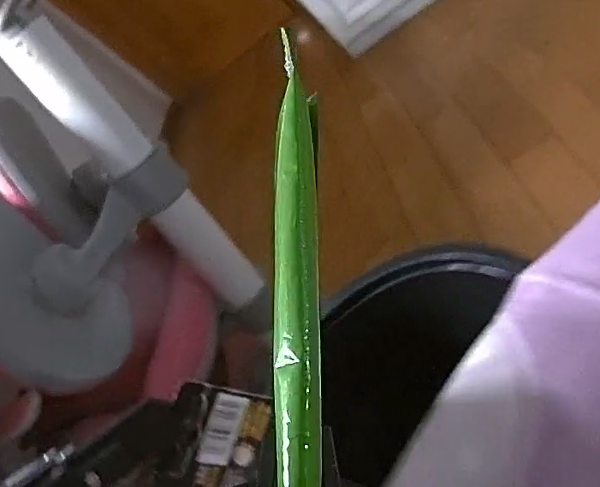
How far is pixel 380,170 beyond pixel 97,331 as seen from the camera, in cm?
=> 62.3 cm
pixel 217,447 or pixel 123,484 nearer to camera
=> pixel 123,484
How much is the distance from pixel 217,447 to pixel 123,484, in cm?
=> 4.6 cm
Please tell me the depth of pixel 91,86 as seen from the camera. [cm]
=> 60.1 cm
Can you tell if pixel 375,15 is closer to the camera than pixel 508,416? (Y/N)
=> N
